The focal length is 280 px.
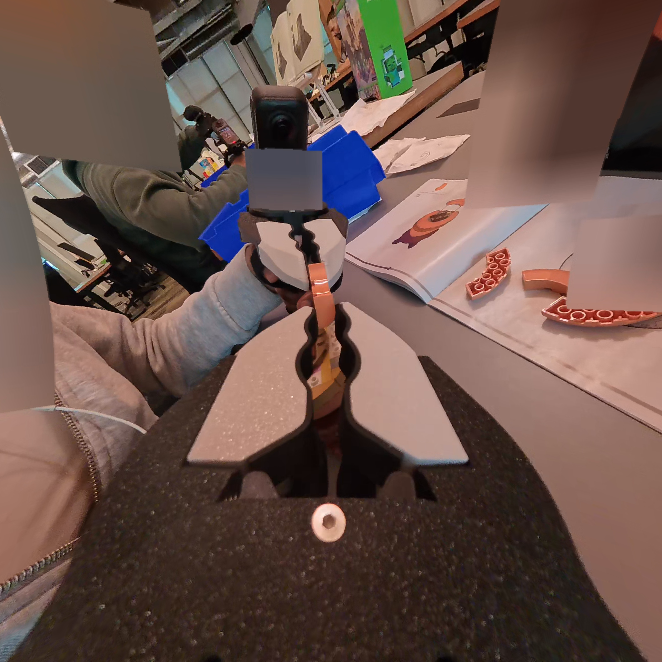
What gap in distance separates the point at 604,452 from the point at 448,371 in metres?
0.084

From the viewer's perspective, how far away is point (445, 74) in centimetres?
65.5

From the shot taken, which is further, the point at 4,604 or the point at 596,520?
the point at 4,604

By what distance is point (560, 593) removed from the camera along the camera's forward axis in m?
0.045

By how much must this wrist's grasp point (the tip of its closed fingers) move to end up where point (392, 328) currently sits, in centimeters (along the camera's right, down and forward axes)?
(5.7, 0.8, 10.4)

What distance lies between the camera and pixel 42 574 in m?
0.153

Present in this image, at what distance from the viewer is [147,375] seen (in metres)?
0.363

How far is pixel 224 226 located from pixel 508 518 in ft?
1.535

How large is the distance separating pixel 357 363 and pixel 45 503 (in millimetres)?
233

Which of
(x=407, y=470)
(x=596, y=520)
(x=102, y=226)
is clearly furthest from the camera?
(x=102, y=226)

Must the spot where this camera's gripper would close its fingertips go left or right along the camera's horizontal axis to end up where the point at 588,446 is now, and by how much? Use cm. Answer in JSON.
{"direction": "right", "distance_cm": 12.3}

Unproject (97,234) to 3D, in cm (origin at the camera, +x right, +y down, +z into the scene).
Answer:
(-68.3, -28.2, 81.2)

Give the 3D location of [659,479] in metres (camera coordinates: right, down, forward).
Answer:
(0.134, 0.061, 0.114)

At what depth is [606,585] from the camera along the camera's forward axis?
0.103m

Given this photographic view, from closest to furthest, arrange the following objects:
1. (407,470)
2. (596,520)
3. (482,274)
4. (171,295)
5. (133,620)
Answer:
(133,620)
(407,470)
(596,520)
(482,274)
(171,295)

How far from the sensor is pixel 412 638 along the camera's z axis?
1.48 inches

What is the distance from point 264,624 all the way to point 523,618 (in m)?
0.037

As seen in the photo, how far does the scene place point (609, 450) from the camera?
126 millimetres

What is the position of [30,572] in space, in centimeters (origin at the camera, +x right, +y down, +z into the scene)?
(-16.2, 13.0, 15.0)

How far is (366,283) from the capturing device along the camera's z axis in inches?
12.34

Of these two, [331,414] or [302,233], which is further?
[302,233]

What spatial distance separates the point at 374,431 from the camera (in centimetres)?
6.9

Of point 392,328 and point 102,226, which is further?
point 102,226

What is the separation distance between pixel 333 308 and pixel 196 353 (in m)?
0.282

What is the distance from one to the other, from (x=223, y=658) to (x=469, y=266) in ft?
0.891

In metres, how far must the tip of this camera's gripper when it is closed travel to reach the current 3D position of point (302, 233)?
0.110

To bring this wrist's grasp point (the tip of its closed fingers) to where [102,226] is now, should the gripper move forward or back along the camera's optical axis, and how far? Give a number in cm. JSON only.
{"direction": "forward", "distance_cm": 68.7}
